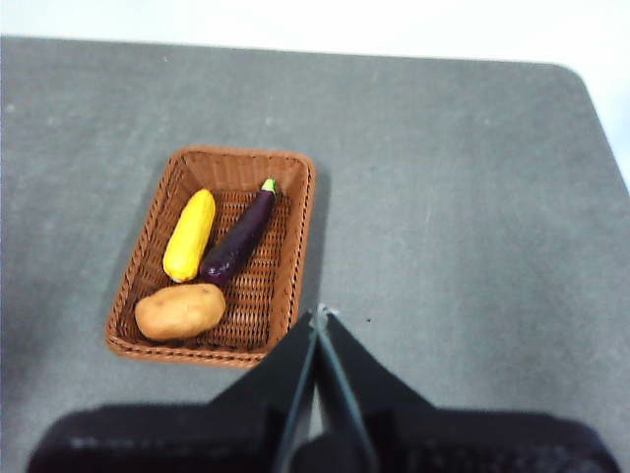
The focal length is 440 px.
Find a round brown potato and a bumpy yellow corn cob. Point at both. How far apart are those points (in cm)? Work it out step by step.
Round brown potato: pixel (180, 310), depth ≈ 45.5 cm
Bumpy yellow corn cob: pixel (190, 235), depth ≈ 52.2 cm
Gap across the image ≈ 7.8 cm
Depth gap = 52.2 − 45.5 = 6.7 cm
Straight-line distance = √(gap across the image² + depth gap²) = √(7.8² + 6.7²) = 10.3 cm
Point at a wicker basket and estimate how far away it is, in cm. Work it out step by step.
Position in the image: (258, 294)
Edge pixels: (135, 245), (302, 266)
Size in pixels = √((302 − 135)² + (266 − 245)²) = 168 px
Actual size ≈ 18.7 cm
Depth = focal length × actual size ÷ size in pixels = 440 × 18.7 ÷ 168 = 49.0 cm
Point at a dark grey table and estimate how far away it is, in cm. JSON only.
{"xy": [453, 197], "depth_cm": 63.5}
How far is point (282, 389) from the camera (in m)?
0.08
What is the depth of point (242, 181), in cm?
60.4
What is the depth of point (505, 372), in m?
0.50
